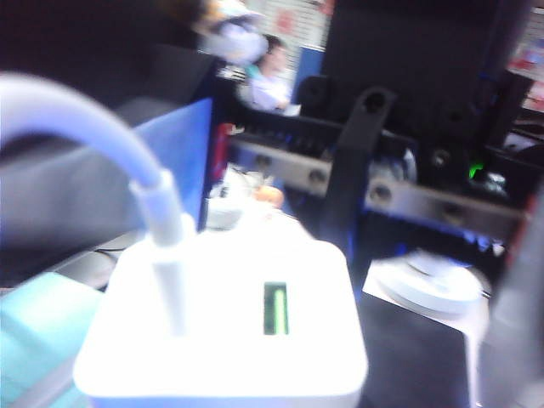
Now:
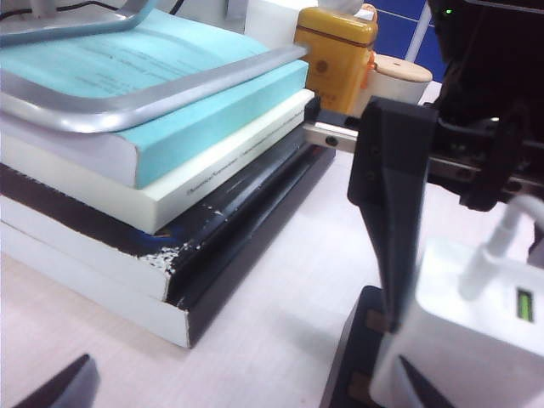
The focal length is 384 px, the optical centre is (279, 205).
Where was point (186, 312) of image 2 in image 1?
out of view
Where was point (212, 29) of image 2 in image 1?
[73, 292]
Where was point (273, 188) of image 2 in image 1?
out of view
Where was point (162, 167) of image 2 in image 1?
out of view
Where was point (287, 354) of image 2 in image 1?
out of view
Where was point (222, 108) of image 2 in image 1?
out of view
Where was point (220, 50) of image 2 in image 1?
[59, 338]
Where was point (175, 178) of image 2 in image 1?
out of view
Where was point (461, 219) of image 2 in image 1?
out of view
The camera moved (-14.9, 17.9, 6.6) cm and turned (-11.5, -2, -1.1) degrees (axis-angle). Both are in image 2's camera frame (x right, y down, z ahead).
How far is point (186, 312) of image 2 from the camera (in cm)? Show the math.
In image 1: out of view, so can't triangulate
Estimated depth ≈ 19.1 cm
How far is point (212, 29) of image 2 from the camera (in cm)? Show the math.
In image 1: (73, 292)
Lens distortion: small
Without the rotation = (73, 292) rotated by (11.5, 2, 1.1) degrees = (94, 209)
Disparity in y = 209 − 29 = 180 px
Pixels from centre = 209 − 205 = 4 px
Depth = (focal length × move down − pixels from centre × move ahead) ÷ disparity = (384 × 17.9 − 4 × 6.6) ÷ 180 = (6873.6 − 26.4) ÷ 180 = 6847.2 ÷ 180 = 38.0 cm
